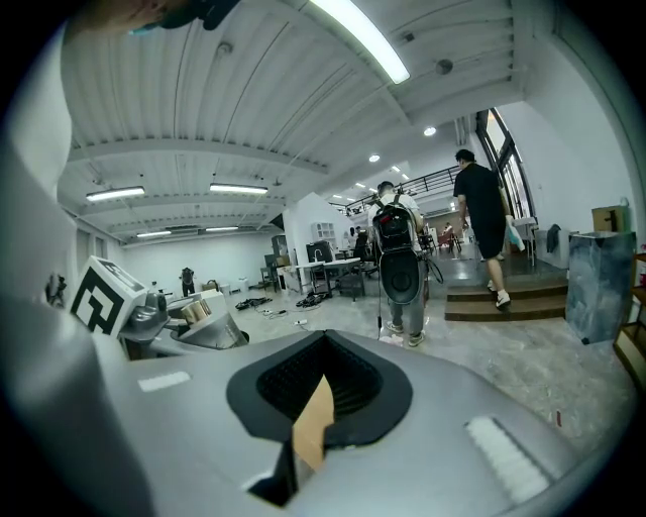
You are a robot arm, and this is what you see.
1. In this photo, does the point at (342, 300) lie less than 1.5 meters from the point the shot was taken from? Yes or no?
No.
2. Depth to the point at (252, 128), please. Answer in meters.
About 1.55 meters.
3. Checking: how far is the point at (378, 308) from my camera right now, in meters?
About 2.19 meters.
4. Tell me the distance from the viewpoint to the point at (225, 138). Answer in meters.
About 1.56 meters.
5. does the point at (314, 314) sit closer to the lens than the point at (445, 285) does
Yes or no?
No.
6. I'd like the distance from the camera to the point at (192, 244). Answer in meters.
About 4.13 meters.
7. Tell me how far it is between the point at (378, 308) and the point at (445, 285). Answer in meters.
About 1.05 meters.
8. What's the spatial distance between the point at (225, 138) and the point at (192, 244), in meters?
About 4.19 meters.
